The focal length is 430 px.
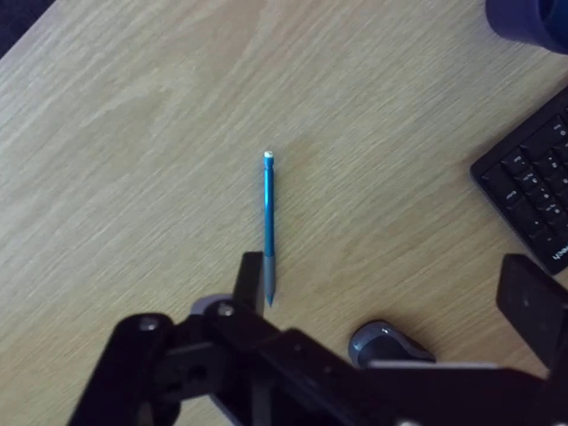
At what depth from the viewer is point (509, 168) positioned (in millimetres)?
357

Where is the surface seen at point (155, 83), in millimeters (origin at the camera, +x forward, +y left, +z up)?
(334, 96, 98)

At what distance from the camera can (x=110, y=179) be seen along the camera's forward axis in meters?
0.36

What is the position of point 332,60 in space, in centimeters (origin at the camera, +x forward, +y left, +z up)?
(33.3, -3.8, 11.8)

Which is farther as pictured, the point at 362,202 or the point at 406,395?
the point at 362,202

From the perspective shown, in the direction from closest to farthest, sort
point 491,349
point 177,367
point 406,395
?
point 406,395 < point 177,367 < point 491,349

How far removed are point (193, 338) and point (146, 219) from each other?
27.8 cm

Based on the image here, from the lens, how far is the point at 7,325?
406 mm

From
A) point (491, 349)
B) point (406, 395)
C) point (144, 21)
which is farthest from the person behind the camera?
point (491, 349)

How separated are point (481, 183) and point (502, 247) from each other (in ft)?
0.28

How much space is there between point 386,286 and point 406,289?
2.0 cm

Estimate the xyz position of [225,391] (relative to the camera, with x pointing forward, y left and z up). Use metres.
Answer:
(0.115, 0.015, -0.047)

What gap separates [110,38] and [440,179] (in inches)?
11.22

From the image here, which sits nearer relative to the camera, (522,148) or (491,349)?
(522,148)

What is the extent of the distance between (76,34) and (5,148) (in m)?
0.11

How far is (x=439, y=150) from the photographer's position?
0.37 meters

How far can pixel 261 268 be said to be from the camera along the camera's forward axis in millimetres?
142

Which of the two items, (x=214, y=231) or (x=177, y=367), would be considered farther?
(x=214, y=231)

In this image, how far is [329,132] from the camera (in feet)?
1.17

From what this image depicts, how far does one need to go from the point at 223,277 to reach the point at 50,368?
0.19m

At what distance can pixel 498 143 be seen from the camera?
0.35 m

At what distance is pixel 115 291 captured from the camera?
399 mm

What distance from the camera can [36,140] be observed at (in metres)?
0.34
